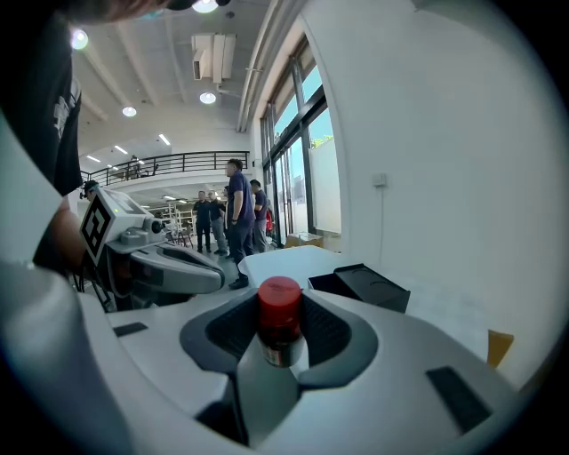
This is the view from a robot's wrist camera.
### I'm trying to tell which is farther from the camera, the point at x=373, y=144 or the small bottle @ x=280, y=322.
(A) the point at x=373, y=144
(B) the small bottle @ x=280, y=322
A

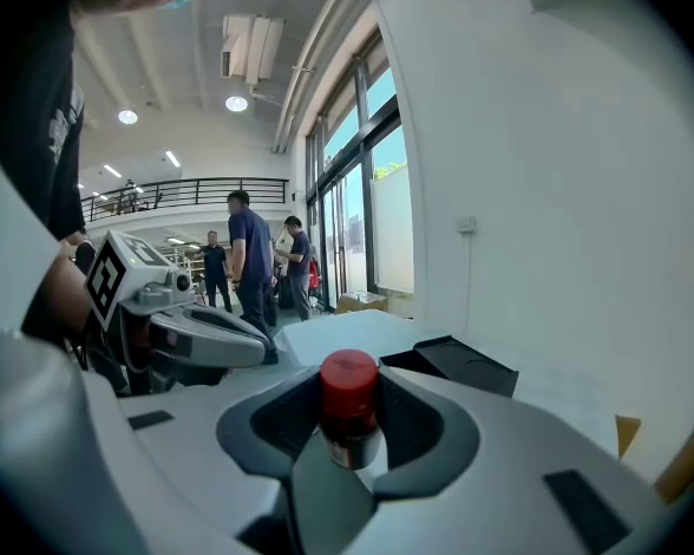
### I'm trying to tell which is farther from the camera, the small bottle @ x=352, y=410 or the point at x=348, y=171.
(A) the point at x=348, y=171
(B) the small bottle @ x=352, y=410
A

